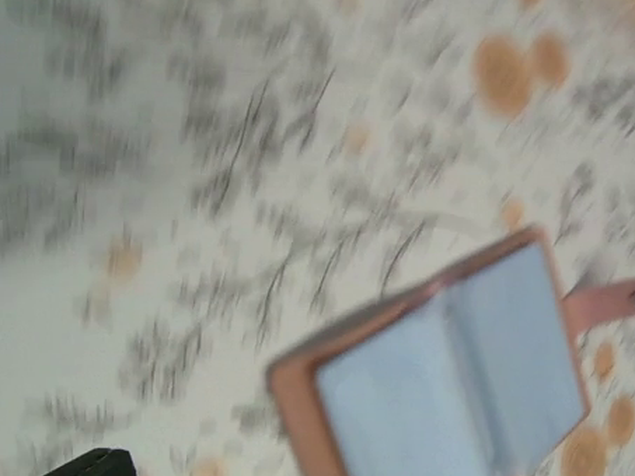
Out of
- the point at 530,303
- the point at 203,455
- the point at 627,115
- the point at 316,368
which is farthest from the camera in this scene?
the point at 627,115

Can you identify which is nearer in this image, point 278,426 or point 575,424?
point 278,426

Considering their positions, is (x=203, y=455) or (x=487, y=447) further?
(x=487, y=447)

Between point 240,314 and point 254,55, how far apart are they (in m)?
0.090

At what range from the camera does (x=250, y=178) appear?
0.214m

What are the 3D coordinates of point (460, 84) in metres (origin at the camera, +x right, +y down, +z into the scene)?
(0.065, -0.069, 0.269)

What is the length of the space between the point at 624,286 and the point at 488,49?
137mm

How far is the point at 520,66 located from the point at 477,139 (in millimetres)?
51

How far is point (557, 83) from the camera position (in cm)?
30.5

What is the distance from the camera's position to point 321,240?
0.745 ft

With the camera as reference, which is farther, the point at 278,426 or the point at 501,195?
the point at 501,195

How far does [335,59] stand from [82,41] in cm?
8.8

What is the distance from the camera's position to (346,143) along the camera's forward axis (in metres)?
0.235

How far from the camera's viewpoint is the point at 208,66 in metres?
0.209

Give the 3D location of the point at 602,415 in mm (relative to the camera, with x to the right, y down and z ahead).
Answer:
(156, 97, 309)

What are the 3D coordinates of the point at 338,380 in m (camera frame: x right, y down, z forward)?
(0.008, 0.053, 0.225)

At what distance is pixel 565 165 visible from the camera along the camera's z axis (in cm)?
30.5

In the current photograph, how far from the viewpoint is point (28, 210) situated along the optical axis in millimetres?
180

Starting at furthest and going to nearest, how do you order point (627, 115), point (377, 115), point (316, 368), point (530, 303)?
1. point (627, 115)
2. point (530, 303)
3. point (377, 115)
4. point (316, 368)

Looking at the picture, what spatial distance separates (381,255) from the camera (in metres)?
0.241

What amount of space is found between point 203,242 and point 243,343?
0.118 feet

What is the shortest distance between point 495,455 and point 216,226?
0.500 feet

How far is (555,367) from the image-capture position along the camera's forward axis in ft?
0.919
